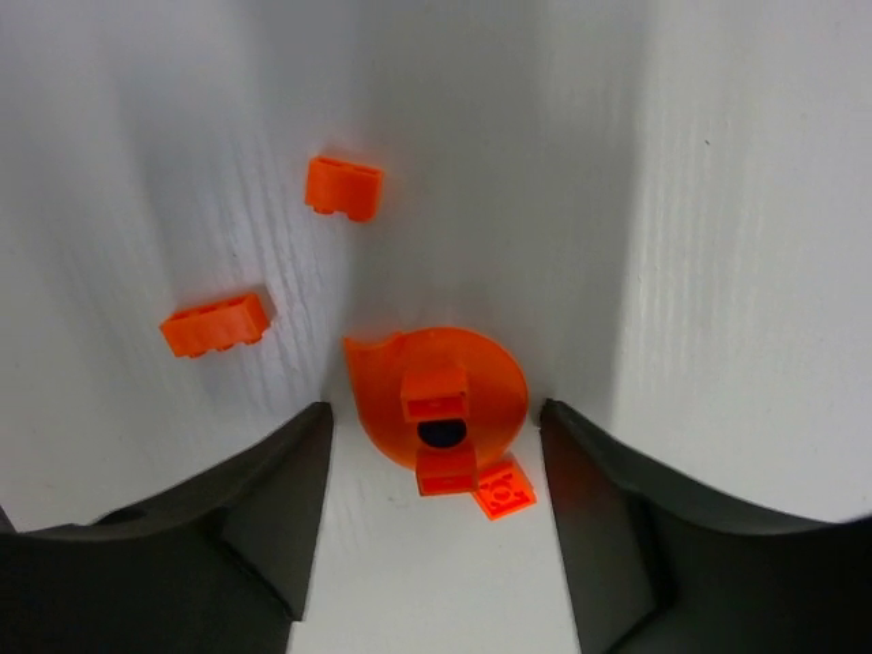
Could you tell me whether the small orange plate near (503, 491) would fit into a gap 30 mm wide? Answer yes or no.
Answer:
Yes
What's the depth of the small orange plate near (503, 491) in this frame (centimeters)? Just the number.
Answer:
16.0
